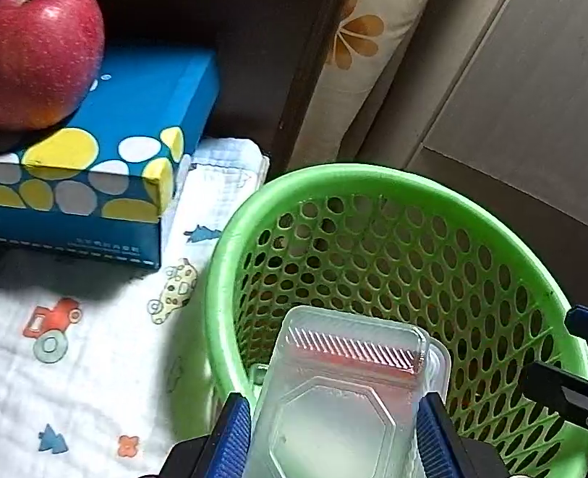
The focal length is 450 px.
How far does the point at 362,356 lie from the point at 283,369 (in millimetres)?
27

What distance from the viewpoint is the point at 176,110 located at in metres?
0.25

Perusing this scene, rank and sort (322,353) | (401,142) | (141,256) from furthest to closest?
1. (401,142)
2. (141,256)
3. (322,353)

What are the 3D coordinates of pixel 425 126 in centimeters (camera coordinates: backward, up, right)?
(-62.4, 16.9, 19.0)

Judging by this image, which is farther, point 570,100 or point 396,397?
point 570,100

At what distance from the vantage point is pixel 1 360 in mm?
215

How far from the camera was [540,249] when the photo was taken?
28.86 inches

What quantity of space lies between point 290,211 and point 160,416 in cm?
15.1

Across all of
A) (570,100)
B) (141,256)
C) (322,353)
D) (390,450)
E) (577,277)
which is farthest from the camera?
(577,277)

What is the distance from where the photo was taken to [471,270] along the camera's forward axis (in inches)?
13.86

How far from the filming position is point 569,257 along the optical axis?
0.74m

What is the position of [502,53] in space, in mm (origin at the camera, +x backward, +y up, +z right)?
(-498, 250, 262)

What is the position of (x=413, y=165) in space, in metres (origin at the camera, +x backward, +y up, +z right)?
(-0.658, 0.114, 0.180)

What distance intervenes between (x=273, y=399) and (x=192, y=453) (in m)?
0.05

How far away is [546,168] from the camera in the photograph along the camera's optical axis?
602 mm

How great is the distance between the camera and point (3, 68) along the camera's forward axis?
17.7cm

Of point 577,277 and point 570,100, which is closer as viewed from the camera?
point 570,100

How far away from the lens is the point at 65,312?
0.24m

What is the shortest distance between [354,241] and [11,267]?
0.26 meters

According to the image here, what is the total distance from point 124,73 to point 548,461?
0.38 metres

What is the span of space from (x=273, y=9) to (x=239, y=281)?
20.2cm

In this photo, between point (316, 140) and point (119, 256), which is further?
point (316, 140)

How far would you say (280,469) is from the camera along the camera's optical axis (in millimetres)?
119
